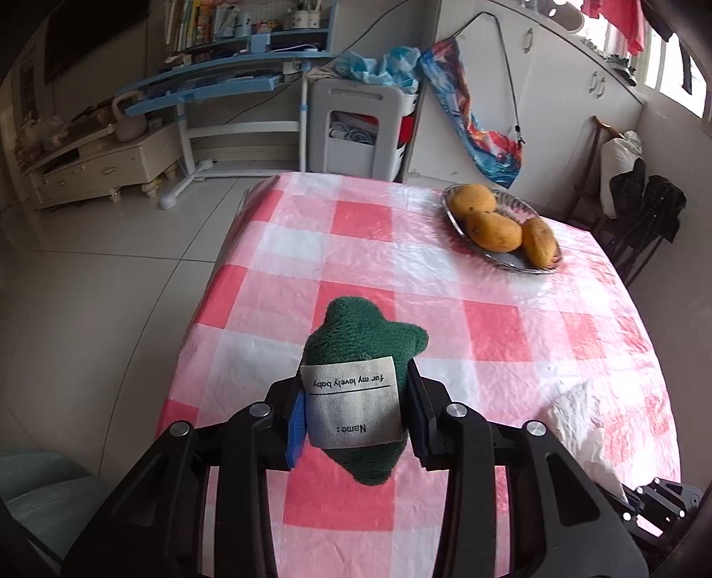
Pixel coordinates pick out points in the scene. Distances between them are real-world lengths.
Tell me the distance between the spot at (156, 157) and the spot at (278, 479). Approx. 53.7 inches.
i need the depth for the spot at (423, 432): Approx. 2.7 inches.
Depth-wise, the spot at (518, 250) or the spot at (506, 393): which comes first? The spot at (506, 393).
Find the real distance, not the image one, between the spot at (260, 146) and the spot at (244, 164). Approx. 4.9 inches.
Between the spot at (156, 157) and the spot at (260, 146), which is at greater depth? The spot at (260, 146).
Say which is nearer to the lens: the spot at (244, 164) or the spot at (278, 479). The spot at (278, 479).
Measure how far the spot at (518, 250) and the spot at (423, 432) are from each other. Approx. 9.6 inches.
